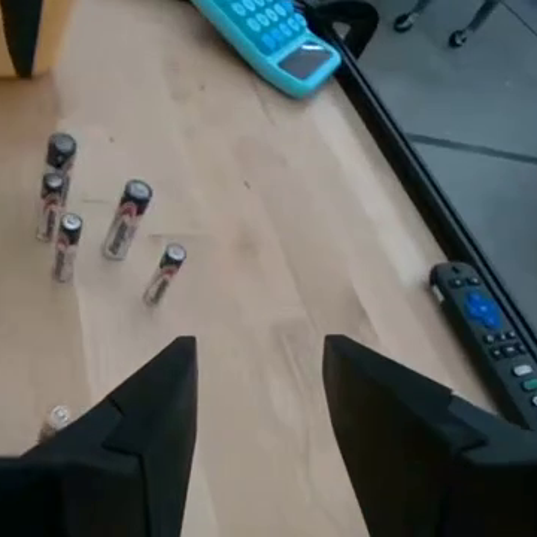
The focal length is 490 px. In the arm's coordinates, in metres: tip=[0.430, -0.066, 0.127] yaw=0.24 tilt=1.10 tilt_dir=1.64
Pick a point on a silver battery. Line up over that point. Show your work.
Silver battery: pixel (139, 193)
Going straight down, the gripper lands at: (135, 507)
Offset right in the picture ≈ -0.025 m
Offset up in the picture ≈ 0.129 m
Picture right, in the arm's axes = (cos(yaw), sin(yaw)) = (cos(0.24), sin(0.24)) = (0.971, 0.238)
Picture up, in the arm's axes = (-sin(yaw), cos(yaw)) = (-0.238, 0.971)
Move = offset right * picture right + offset up * picture up = -0.025 * (0.971, 0.238) + 0.129 * (-0.238, 0.971) = (-0.055, 0.119) m
Target = tip + move = (0.430, -0.066) + (-0.055, 0.119) = (0.375, 0.053) m
Distance to move = sqrt((-0.055)^2 + 0.119^2) = 0.131 m
Lined up before the move (within 0.02 m)? 0.131 >= 0.02, so no
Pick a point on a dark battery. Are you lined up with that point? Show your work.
Dark battery: pixel (175, 254)
Going straight down, the gripper lands at: (135, 507)
Offset right in the picture ≈ -0.003 m
Offset up in the picture ≈ 0.101 m
Picture right, in the arm's axes = (cos(yaw), sin(yaw)) = (cos(0.24), sin(0.24)) = (0.971, 0.238)
Picture up, in the arm's axes = (-sin(yaw), cos(yaw)) = (-0.238, 0.971)
Move = offset right * picture right + offset up * picture up = -0.003 * (0.971, 0.238) + 0.101 * (-0.238, 0.971) = (-0.027, 0.097) m
Target = tip + move = (0.430, -0.066) + (-0.027, 0.097) = (0.403, 0.031) m
Distance to move = sqrt((-0.027)^2 + 0.097^2) = 0.101 m
Lined up (within 0.02 m)? 0.101 >= 0.02, so no
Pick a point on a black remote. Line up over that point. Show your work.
Black remote: pixel (494, 342)
Going straight down, the gripper lands at: (135, 507)
Offset right in the picture ≈ 0.226 m
Offset up in the picture ≈ 0.119 m
Picture right, in the arm's axes = (cos(yaw), sin(yaw)) = (cos(0.24), sin(0.24)) = (0.971, 0.238)
Picture up, in the arm's axes = (-sin(yaw), cos(yaw)) = (-0.238, 0.971)
Move = offset right * picture right + offset up * picture up = 0.226 * (0.971, 0.238) + 0.119 * (-0.238, 0.971) = (0.191, 0.169) m
Target = tip + move = (0.430, -0.066) + (0.191, 0.169) = (0.621, 0.103) m
Distance to move = sqrt(0.191^2 + 0.169^2) = 0.255 m
Lined up before the move (within 0.02 m)? 0.255 >= 0.02, so no
